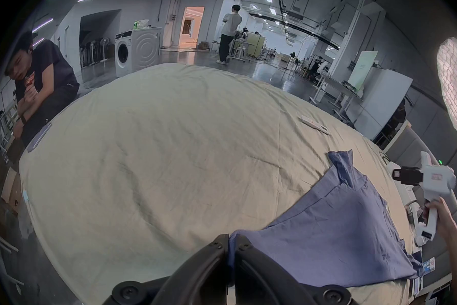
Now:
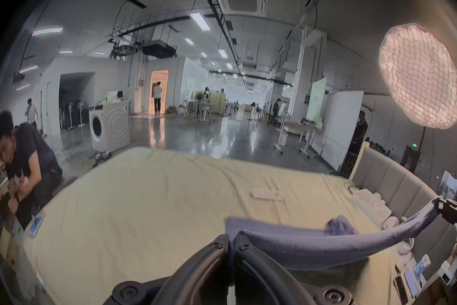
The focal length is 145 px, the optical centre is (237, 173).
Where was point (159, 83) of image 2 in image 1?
[191, 20]
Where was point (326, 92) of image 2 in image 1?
[374, 65]
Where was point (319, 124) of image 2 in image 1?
[360, 93]
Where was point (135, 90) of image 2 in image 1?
[165, 24]
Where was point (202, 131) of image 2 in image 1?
[235, 68]
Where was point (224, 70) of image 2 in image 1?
[266, 15]
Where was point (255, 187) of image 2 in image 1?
[302, 114]
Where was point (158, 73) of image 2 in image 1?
[192, 9]
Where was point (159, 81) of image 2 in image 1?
[192, 18]
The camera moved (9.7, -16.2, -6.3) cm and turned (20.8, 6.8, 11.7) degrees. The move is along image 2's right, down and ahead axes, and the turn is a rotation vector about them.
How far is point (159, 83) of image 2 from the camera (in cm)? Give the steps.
Same point in image 1: (191, 20)
Lens distortion: too large to triangulate
Depth ≈ 549.9 cm
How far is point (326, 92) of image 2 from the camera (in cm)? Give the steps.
Same point in image 1: (374, 65)
Lens distortion: too large to triangulate
Depth ≈ 346.7 cm
